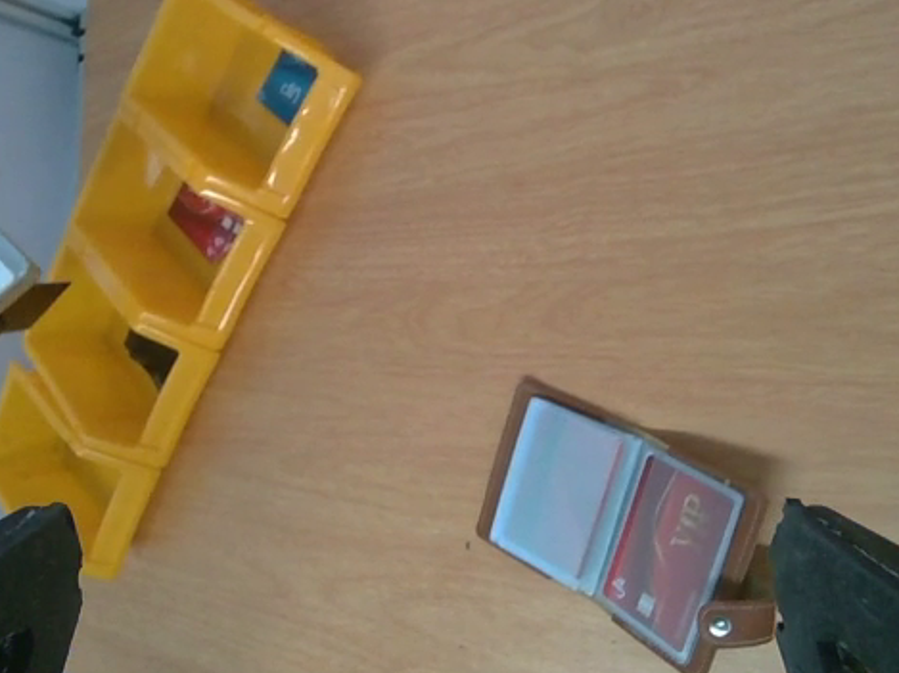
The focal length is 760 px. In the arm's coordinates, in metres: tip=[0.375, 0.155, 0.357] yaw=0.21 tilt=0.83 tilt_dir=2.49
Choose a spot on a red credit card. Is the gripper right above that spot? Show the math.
Red credit card: at (681, 514)
Going straight down, the gripper lands at: (825, 426)
Offset right in the picture: about -0.068 m
Offset up in the picture: about -0.047 m
Picture right, in the arm's axes = (cos(yaw), sin(yaw)) = (cos(0.21), sin(0.21)) = (0.978, 0.208)
Picture up, in the arm's axes = (-sin(yaw), cos(yaw)) = (-0.208, 0.978)
Move = offset right * picture right + offset up * picture up = -0.068 * (0.978, 0.208) + (-0.047) * (-0.208, 0.978) = (-0.057, -0.060) m
Target = tip + move = (0.375, 0.155) + (-0.057, -0.060) = (0.318, 0.095) m
Length of the move = sqrt((-0.057)^2 + (-0.060)^2) = 0.083 m
Lined up (within 0.02 m)? 0.083 >= 0.02, so no
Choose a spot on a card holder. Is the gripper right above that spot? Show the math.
Card holder: at (591, 503)
Going straight down, the gripper lands at: (825, 426)
Offset right in the picture: about -0.120 m
Offset up in the picture: about -0.046 m
Picture right, in the arm's axes = (cos(yaw), sin(yaw)) = (cos(0.21), sin(0.21)) = (0.978, 0.208)
Picture up, in the arm's axes = (-sin(yaw), cos(yaw)) = (-0.208, 0.978)
Move = offset right * picture right + offset up * picture up = -0.120 * (0.978, 0.208) + (-0.046) * (-0.208, 0.978) = (-0.108, -0.070) m
Target = tip + move = (0.375, 0.155) + (-0.108, -0.070) = (0.267, 0.085) m
Length of the move = sqrt((-0.108)^2 + (-0.070)^2) = 0.129 m
Lined up (within 0.02 m)? 0.129 >= 0.02, so no
